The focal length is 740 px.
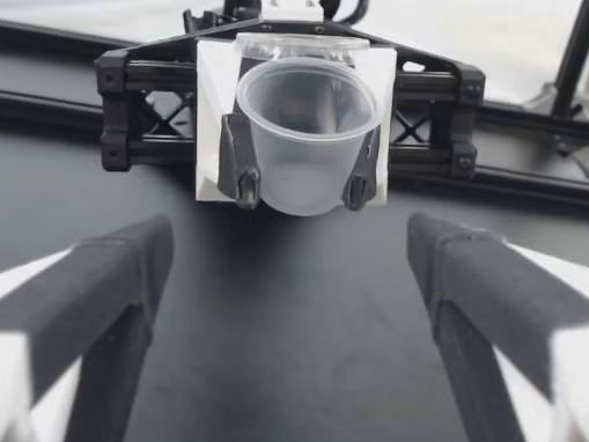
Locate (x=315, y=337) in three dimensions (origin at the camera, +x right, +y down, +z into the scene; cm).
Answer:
(1.2, 6.8, 43.7)

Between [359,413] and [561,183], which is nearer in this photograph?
[359,413]

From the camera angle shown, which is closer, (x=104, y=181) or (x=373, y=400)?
(x=373, y=400)

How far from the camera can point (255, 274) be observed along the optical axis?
48.2cm

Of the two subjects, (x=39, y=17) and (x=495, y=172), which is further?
(x=39, y=17)

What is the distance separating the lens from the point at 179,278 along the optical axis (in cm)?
46.6

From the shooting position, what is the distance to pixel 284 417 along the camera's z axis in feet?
1.252

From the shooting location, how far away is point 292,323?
44.5 cm

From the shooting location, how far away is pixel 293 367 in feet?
1.358

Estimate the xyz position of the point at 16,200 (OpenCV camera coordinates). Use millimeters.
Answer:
(-192, -14, 513)

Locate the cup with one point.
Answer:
(307, 134)

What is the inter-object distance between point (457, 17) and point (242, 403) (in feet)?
1.847

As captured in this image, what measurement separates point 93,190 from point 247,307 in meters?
0.165

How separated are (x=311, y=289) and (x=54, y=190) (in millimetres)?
203

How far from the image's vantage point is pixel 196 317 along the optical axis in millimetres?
437

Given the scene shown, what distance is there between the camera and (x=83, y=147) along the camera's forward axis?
591 mm

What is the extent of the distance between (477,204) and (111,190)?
0.957 feet

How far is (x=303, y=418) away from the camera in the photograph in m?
0.383
